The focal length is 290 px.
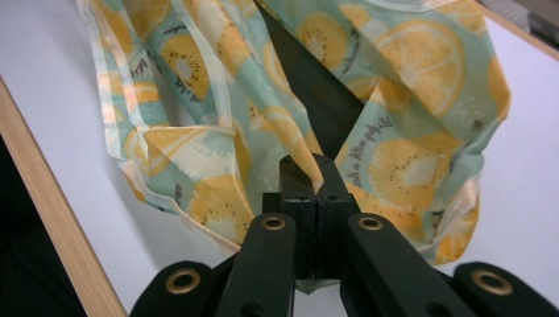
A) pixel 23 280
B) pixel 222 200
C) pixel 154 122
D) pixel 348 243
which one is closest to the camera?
pixel 348 243

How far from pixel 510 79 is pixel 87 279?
0.412 meters

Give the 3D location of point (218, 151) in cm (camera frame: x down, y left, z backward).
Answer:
(-0.4, 2.8, -13.3)

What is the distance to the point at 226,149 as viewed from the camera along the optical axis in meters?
0.133

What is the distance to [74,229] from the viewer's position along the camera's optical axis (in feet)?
0.540

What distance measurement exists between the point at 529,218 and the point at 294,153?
0.731 feet

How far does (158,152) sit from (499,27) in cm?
44.2

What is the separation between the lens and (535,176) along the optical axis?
0.238 meters

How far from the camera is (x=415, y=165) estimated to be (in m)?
0.160

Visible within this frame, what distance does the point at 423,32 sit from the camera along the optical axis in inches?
5.95

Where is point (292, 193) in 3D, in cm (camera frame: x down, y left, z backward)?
(1.0, -0.4, -8.7)

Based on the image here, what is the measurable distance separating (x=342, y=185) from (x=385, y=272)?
0.120 ft

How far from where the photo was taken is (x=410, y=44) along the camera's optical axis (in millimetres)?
155

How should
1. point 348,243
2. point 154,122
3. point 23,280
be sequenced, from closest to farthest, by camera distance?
point 348,243 → point 154,122 → point 23,280

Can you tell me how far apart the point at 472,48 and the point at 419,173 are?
0.066 m

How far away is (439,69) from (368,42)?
42mm

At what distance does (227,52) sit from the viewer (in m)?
0.109

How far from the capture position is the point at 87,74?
0.216 meters

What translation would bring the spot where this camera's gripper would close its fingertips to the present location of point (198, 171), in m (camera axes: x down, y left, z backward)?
(-0.003, 0.045, -0.017)

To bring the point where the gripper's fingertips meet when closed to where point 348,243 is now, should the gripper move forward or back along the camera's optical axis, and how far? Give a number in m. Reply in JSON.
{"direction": "back", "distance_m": 0.043}

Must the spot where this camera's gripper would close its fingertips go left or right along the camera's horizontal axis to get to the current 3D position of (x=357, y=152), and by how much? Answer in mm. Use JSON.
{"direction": "right", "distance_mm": 36}

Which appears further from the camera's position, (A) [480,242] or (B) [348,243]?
(A) [480,242]

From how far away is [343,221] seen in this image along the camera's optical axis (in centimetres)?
8.0

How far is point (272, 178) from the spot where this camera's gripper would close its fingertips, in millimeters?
30

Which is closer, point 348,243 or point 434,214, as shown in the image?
point 348,243

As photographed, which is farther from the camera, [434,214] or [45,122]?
[45,122]

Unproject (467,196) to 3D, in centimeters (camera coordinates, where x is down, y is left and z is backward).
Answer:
(1.6, -8.1, -12.2)
